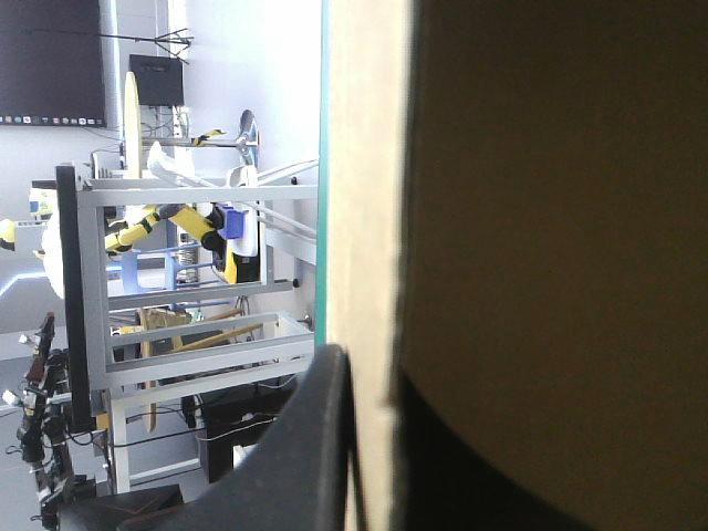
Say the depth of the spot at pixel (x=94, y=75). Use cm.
About 409.9 centimeters from the camera.
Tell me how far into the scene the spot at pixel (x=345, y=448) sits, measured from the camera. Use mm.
88 millimeters from the camera.
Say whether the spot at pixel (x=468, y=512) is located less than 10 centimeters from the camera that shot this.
yes
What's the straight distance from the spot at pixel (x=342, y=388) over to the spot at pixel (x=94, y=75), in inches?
Roughly 180.9 inches.
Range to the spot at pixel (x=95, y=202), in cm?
I'd estimate 122.3 centimeters.
